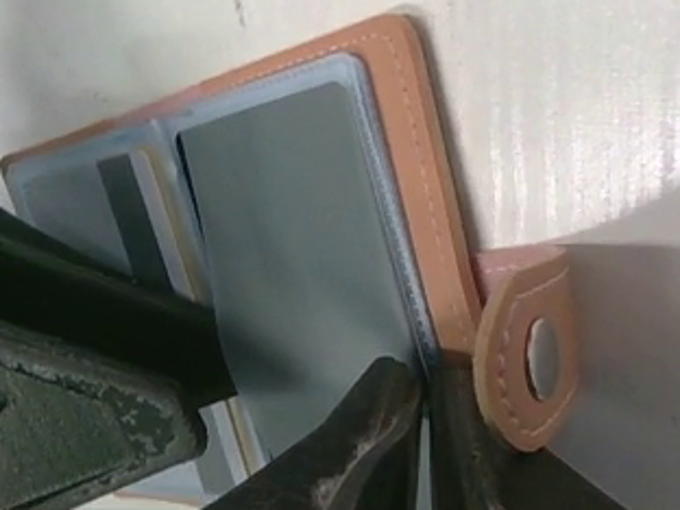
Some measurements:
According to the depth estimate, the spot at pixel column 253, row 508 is 0.082 metres from the camera.
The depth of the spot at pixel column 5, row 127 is 0.257 metres.
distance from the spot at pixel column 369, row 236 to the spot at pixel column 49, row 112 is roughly 0.119 metres
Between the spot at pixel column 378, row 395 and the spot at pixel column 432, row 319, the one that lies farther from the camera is the spot at pixel column 432, row 319.
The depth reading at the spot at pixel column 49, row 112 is 0.235 metres.
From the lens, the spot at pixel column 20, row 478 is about 0.168 metres away.
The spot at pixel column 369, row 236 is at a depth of 0.155 metres.
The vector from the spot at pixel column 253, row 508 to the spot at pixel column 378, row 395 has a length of 0.041 metres.
